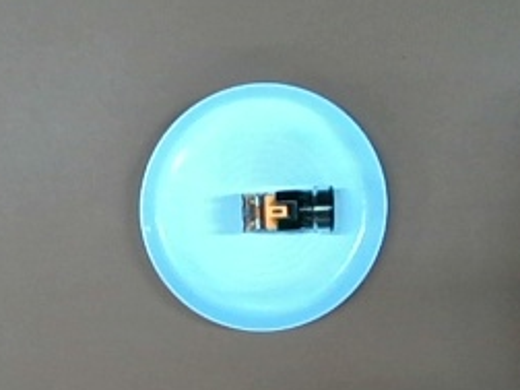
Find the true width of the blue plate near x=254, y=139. around 18.6 centimetres
